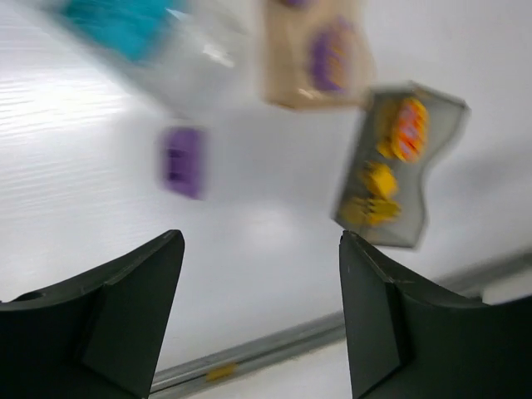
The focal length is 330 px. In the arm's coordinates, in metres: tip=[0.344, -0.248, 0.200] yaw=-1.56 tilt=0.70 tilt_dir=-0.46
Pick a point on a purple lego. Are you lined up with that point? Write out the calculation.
Purple lego: at (184, 145)
Going straight down, the gripper lands at: (194, 171)
Offset right in the picture ≈ -0.008 m
Offset up in the picture ≈ 0.025 m
Picture right, in the arm's axes = (cos(yaw), sin(yaw)) = (cos(-1.56), sin(-1.56)) = (0.011, -1.000)
Picture up, in the arm's axes = (-sin(yaw), cos(yaw)) = (1.000, 0.011)
Move = offset right · picture right + offset up · picture up = -0.008 · (0.011, -1.000) + 0.025 · (1.000, 0.011) = (0.025, 0.008) m
Goal = tip + move = (0.344, -0.248) + (0.025, 0.008) = (0.369, -0.240) m
Length of the move = √(0.025² + 0.008²) = 0.026 m
Lined up (within 0.02 m)? 0.026 ≥ 0.02, so no
